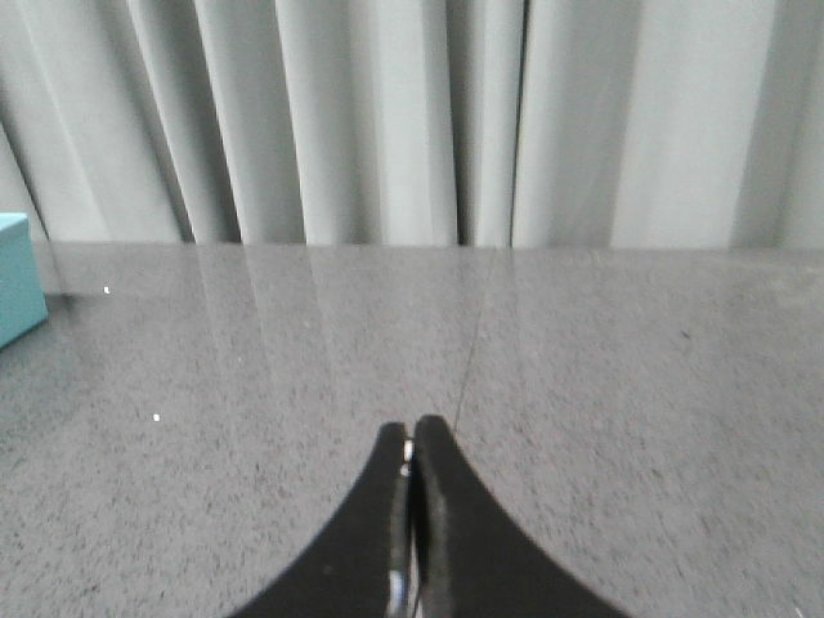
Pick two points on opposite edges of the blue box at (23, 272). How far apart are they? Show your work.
Actual size ≈ 10.8 cm
Opposite edges: (23, 214), (23, 332)
Size in pixels = 332 − 214 = 118 px
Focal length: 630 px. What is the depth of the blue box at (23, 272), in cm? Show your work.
Distance = focal length × actual size ÷ size in pixels = 630 × 10.8 ÷ 118 = 57.7 cm
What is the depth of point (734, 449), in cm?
38.5
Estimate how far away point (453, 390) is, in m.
0.462
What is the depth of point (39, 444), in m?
0.437
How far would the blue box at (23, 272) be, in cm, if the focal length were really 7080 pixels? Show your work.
Distance = focal length × actual size ÷ size in pixels = 7080 × 10.8 ÷ 118 = 648.0 cm
